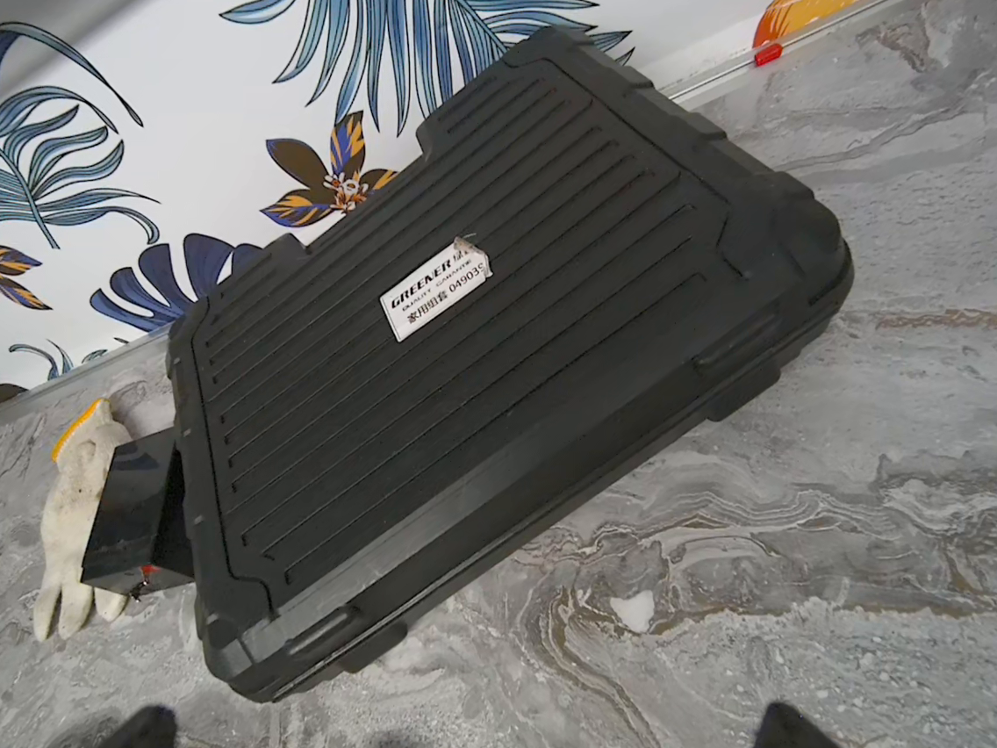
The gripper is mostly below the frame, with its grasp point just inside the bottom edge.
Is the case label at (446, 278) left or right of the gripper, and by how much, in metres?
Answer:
Approximately 0.016 m to the left.
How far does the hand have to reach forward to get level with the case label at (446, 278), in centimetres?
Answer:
27.1 cm more.
